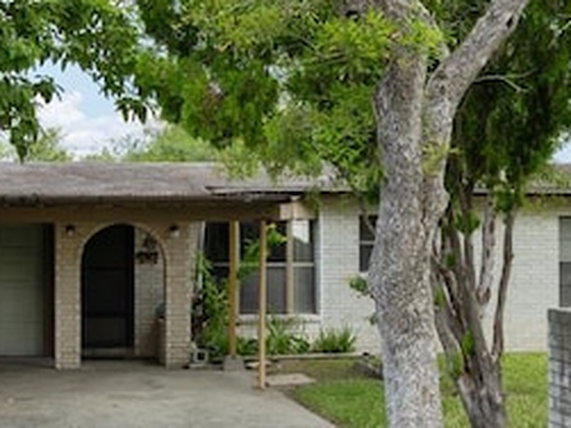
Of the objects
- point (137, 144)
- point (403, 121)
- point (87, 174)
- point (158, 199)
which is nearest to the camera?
point (403, 121)

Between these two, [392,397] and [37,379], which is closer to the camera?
[392,397]

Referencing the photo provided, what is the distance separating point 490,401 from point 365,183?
228 cm

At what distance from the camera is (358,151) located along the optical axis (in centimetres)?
880

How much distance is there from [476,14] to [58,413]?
21.0ft

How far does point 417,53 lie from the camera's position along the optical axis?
695 cm

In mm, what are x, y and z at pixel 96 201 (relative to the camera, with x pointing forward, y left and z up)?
(15120, 2617, 173)

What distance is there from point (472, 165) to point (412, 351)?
331cm

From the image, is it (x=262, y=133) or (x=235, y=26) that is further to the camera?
(x=262, y=133)

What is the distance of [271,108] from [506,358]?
10.3m

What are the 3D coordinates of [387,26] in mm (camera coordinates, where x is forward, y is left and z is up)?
(6673, -608, 1120)

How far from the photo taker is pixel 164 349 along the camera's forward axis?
17.0 meters

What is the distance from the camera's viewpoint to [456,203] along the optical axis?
9966mm

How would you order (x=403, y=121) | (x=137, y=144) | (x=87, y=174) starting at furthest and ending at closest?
(x=137, y=144), (x=87, y=174), (x=403, y=121)

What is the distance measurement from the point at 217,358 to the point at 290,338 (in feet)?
5.25

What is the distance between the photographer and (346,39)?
6.62 meters

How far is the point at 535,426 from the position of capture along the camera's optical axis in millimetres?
11274

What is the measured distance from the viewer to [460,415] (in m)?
12.2

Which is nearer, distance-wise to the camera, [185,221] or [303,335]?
[185,221]

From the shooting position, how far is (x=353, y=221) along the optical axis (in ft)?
63.3

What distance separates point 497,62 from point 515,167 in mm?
965

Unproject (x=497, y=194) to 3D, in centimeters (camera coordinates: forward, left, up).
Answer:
(1028, -194, 17)

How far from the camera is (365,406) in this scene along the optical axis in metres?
12.9
